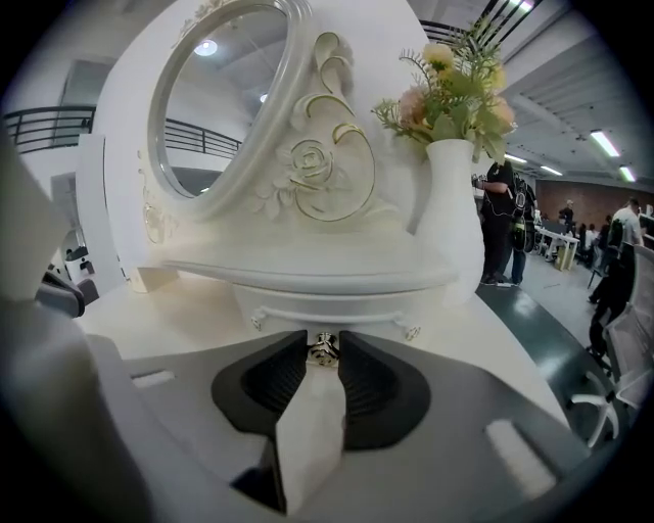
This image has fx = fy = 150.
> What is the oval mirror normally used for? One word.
Reflection
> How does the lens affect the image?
The view has strong fisheye distortion with dark, rounded corners.
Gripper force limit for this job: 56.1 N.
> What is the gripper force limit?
The gripper force limit is 56.1 N.
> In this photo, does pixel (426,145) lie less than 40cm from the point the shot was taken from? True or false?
True.
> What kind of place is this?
It is a large indoor workspace with people, desks and office chairs in the background.
